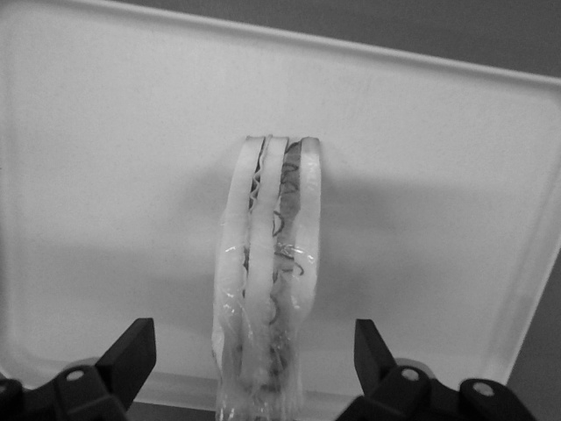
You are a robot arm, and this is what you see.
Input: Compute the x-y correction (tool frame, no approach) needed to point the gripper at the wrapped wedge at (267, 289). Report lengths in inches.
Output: Move 0.2 inches to the right and 0.9 inches up to align with the wrapped wedge at (267, 289).
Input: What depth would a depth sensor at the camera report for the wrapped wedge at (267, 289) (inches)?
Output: It's 5.9 inches away.
